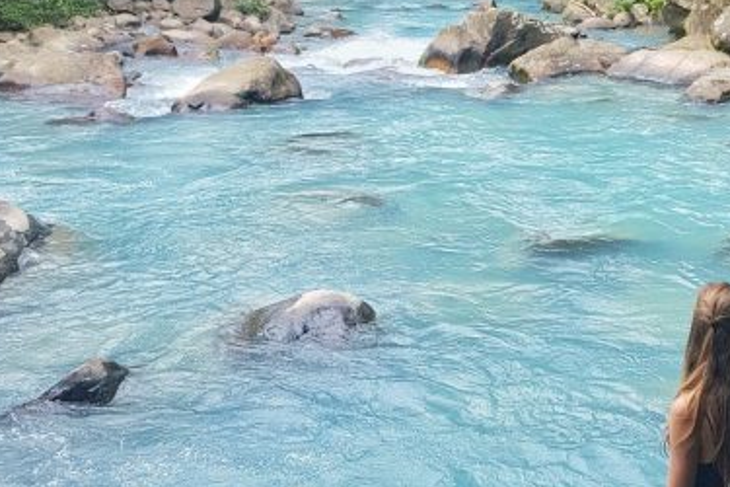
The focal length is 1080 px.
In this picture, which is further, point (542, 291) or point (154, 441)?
point (542, 291)

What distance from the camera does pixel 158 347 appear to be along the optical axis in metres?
7.36

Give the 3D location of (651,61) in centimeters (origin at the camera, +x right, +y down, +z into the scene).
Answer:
(438, -279, 1620)

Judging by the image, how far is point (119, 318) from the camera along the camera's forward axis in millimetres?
7893

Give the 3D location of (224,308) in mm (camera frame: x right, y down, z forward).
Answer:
(-1012, 470, 7990)

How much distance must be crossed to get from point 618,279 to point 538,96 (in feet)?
24.9

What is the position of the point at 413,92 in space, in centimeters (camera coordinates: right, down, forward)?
(72, -224, 1595)

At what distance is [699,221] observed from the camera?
9.49m

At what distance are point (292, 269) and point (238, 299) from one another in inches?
26.9

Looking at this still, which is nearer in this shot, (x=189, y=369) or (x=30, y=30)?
(x=189, y=369)

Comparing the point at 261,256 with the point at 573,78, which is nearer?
the point at 261,256

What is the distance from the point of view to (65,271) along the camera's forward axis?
29.0 ft

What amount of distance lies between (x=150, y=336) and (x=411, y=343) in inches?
70.8

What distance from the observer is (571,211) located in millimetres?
9971

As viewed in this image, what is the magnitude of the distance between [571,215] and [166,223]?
3.73 meters

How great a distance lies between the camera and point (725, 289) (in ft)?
9.72

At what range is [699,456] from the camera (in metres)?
3.03

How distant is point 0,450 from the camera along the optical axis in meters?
6.08

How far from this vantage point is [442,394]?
659 centimetres

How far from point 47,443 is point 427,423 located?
2092 mm

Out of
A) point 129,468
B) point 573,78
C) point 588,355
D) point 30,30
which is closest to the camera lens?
point 129,468

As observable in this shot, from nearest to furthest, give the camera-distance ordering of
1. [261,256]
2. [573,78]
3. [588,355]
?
[588,355]
[261,256]
[573,78]

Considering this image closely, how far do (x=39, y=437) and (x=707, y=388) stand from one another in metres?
4.28
